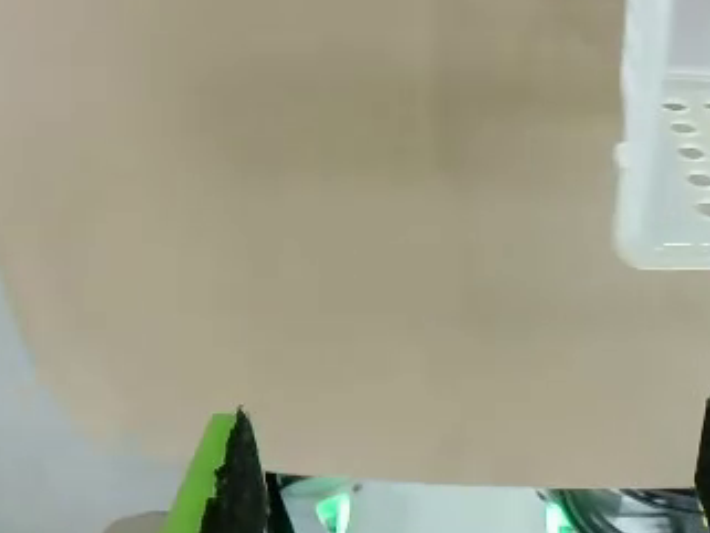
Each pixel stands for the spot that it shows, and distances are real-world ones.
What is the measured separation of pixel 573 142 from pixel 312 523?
0.412 meters

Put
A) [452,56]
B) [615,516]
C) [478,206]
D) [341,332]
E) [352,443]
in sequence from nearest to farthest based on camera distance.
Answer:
1. [452,56]
2. [478,206]
3. [341,332]
4. [352,443]
5. [615,516]

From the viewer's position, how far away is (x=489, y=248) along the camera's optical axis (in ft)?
0.848

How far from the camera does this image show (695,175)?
0.181 meters

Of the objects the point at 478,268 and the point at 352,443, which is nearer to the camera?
the point at 478,268

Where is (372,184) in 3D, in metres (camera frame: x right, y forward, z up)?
(0.005, 0.251, 0.026)

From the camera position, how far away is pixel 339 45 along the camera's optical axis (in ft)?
0.738

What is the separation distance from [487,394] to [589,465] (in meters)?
0.060

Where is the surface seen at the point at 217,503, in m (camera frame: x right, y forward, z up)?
(-0.020, 0.110, -0.034)

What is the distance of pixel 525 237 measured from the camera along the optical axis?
0.254 metres

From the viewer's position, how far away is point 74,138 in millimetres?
259

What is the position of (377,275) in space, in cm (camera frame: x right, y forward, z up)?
(0.7, 27.2, -0.3)

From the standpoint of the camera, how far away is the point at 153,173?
26.2 cm

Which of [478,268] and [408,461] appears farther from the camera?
[408,461]

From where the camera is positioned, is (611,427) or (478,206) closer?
(478,206)

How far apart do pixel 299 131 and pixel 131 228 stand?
7.6 cm

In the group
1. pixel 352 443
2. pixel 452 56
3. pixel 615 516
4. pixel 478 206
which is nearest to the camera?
pixel 452 56

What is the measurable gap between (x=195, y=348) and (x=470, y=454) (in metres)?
0.117

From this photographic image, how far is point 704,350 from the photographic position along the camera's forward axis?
0.272 m

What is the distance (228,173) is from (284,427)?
11.9 centimetres

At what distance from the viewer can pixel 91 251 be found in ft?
0.940

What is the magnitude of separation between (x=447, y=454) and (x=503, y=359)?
58 millimetres

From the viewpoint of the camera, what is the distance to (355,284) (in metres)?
0.275
